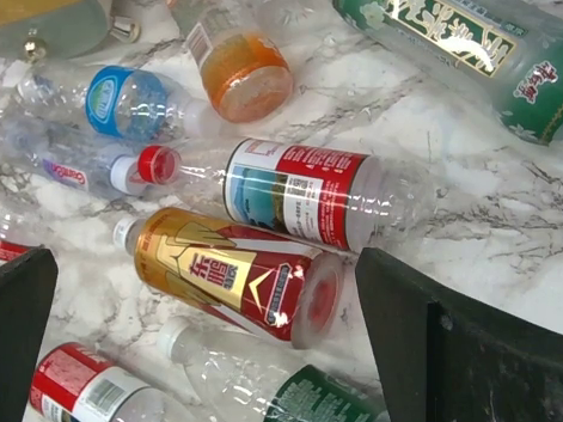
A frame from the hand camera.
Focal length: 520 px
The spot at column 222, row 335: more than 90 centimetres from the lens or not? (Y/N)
N.
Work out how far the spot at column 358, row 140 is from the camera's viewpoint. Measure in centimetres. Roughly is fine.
Around 39 centimetres.
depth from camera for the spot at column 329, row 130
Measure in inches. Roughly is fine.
About 16 inches.
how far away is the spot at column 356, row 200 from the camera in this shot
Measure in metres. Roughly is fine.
Somewhere near 0.31 metres.
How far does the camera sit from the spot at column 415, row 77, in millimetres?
379 millimetres, roughly.
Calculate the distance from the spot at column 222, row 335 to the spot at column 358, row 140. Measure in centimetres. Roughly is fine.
About 17 centimetres, straight-line.
